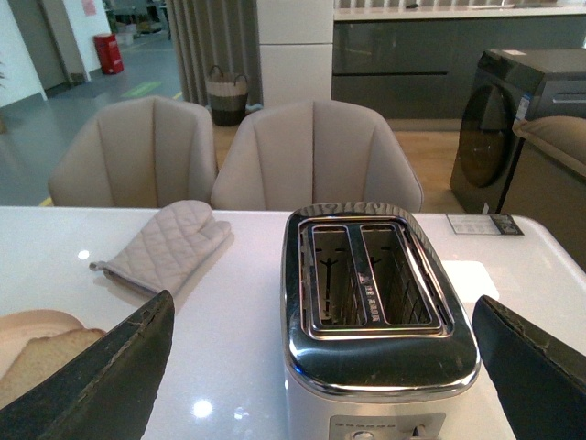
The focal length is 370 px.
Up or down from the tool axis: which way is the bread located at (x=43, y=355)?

down

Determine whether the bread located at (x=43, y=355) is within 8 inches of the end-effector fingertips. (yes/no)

no

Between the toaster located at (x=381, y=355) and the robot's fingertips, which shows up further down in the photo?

the toaster located at (x=381, y=355)

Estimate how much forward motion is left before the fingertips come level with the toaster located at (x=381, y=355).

4 inches

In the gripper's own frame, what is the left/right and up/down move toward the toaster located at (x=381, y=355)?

2 inches to the right; 6 inches down

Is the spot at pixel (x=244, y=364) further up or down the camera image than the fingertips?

down

